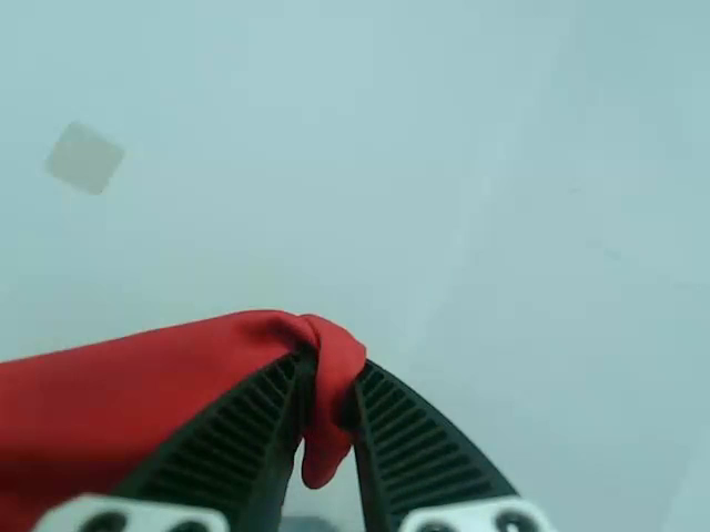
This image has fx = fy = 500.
viewer distance to the surface at <638, 458> ... 57.4 centimeters.
the surface at <196, 171> z-depth ... 55.6 centimeters.
true distance the surface at <351, 57> to the surface at <196, 171> ... 22.3 centimeters.
viewer distance to the surface at <244, 49> ... 57.0 centimeters.
